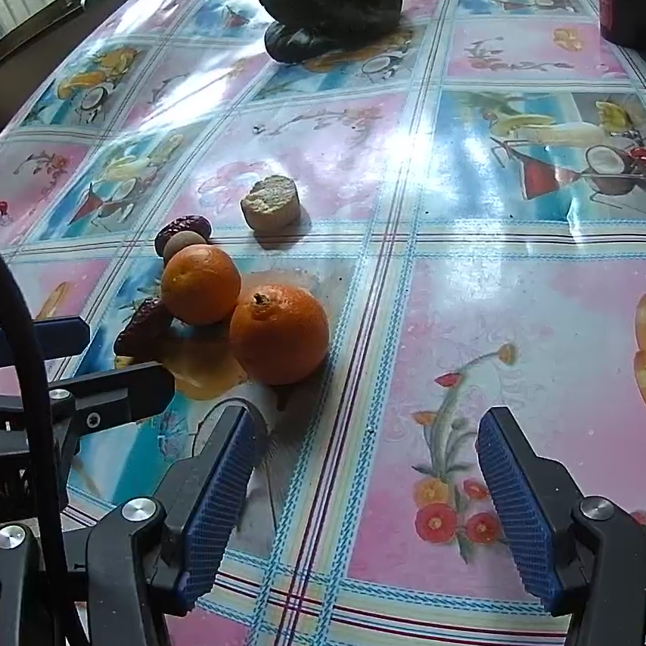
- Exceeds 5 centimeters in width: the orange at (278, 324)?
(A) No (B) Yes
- (A) No
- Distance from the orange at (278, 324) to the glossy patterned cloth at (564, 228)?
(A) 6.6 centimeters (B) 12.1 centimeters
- (B) 12.1 centimeters
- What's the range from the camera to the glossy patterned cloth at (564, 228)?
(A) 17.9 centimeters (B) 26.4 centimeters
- (A) 17.9 centimeters
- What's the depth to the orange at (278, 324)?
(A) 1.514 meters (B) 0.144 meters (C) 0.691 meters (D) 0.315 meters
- (B) 0.144 meters
